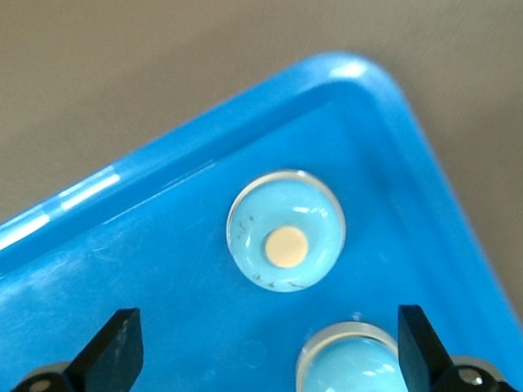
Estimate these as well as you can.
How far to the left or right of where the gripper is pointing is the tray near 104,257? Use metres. Estimate: 0.10 metres to the left.
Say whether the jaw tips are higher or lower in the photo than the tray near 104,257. The jaw tips are lower in the photo.
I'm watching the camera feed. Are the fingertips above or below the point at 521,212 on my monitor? The fingertips appear below the point at 521,212 in the photo.
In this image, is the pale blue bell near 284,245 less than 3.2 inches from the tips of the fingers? Yes
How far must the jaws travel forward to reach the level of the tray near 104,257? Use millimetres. It's 85 millimetres.
